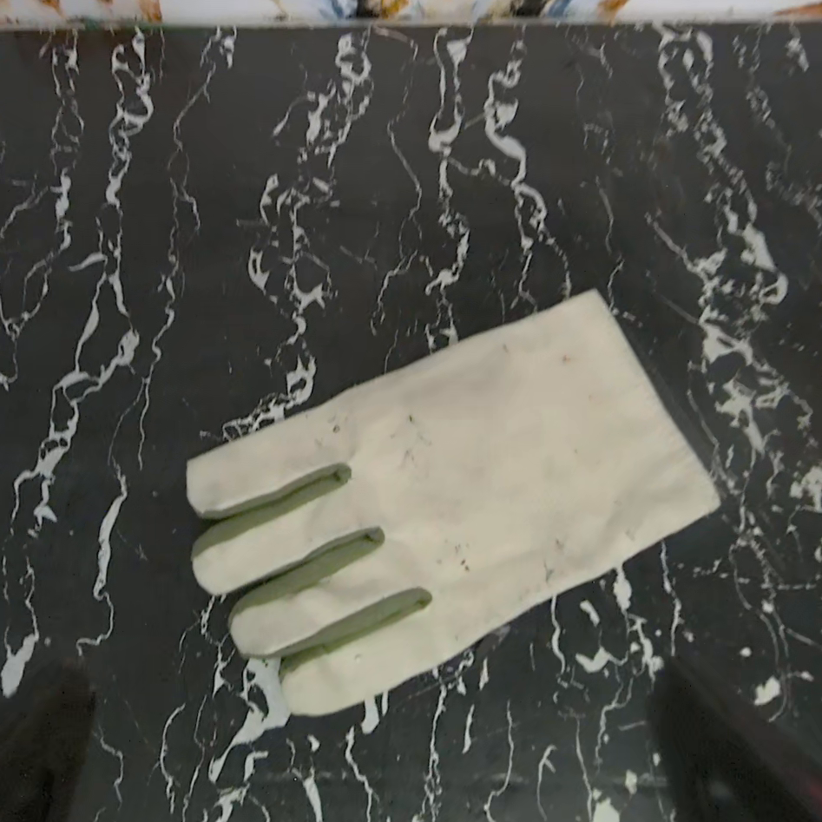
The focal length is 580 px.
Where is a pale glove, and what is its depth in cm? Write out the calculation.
Location: (463, 483)
Opposite edges: (238, 601), (655, 389)
Size in pixels = √((655 − 238)² + (601 − 389)²) = 468 px
Real size ≈ 24.2 cm
Depth = focal length × real size ÷ size in pixels = 580 × 24.2 ÷ 468 = 30.0 cm
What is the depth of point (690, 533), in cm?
30.2
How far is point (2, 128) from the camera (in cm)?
40.2
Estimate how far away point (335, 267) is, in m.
0.36
